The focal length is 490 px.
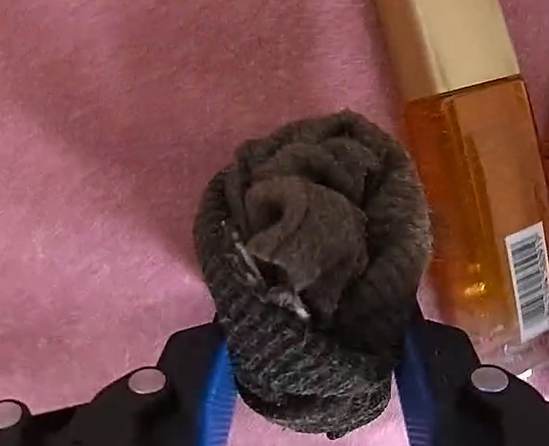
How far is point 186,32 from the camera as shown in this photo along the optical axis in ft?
0.370

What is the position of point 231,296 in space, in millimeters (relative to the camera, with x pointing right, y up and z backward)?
(-8, -14, -89)

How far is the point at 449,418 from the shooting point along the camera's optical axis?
7.1cm

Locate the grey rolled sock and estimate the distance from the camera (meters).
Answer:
[310,265], 0.086 meters

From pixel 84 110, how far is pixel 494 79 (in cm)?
10.1

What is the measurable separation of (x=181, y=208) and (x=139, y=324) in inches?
1.30

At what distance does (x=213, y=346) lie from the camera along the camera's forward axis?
93 millimetres

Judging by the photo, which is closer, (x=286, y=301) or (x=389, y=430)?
(x=286, y=301)

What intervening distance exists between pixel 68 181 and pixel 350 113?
2.77 inches

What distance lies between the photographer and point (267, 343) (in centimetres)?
8.9

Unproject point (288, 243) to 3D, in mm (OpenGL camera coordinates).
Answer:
(2, -4, -86)

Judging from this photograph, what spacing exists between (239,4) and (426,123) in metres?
0.056

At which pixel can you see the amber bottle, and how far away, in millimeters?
[473,148], 105 millimeters

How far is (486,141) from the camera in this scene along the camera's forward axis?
105 millimetres

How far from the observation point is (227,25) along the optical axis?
0.114 m

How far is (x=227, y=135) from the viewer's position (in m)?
0.119

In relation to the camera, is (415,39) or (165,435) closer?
(165,435)

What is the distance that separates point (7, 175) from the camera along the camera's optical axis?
0.110 meters
